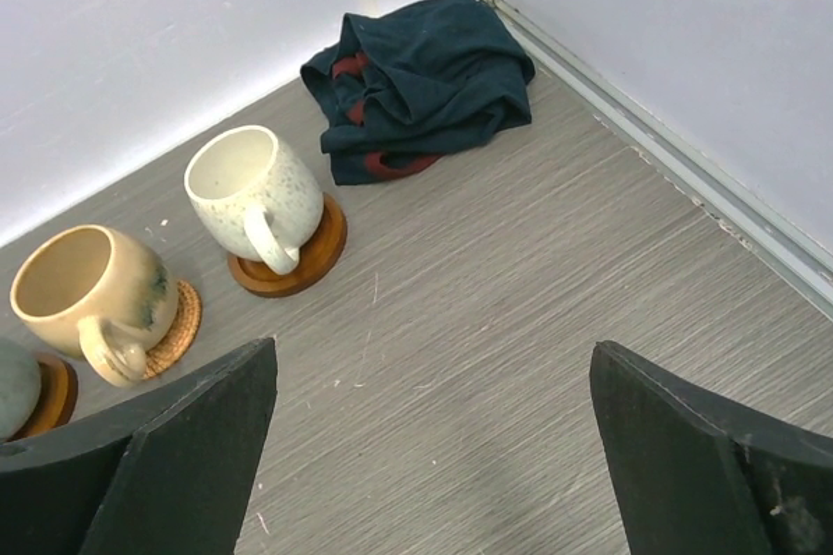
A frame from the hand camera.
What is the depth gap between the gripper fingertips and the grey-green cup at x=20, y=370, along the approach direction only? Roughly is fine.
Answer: 14 centimetres
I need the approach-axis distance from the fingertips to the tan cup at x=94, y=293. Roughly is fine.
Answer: 16 centimetres
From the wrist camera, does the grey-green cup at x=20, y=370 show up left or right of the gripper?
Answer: Left
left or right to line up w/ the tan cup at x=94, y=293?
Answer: Left
